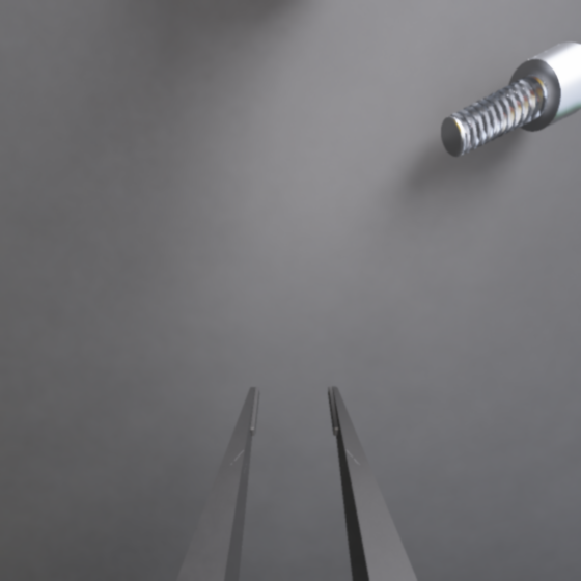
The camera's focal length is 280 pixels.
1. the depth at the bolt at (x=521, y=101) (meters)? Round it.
0.13m
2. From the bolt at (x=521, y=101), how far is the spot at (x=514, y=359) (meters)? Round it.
0.17m
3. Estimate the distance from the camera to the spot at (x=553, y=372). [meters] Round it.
0.22m
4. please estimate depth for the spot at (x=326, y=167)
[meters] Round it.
0.16m
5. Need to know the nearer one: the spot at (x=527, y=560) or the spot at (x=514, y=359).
The spot at (x=514, y=359)
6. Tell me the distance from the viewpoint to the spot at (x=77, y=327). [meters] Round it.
0.19m
